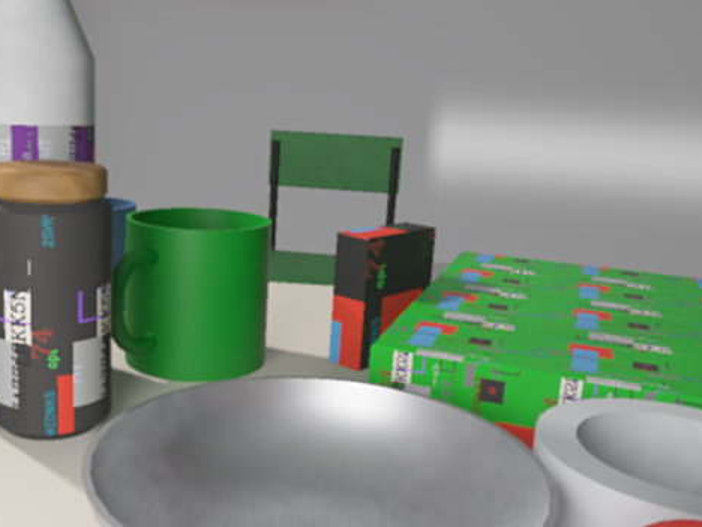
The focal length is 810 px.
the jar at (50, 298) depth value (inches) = 14.4
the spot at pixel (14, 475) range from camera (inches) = 13.8
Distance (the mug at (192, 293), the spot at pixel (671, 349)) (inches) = 10.4
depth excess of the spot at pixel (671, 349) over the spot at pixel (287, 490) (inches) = 3.6
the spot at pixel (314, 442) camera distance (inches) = 14.5
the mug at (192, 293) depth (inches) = 18.5
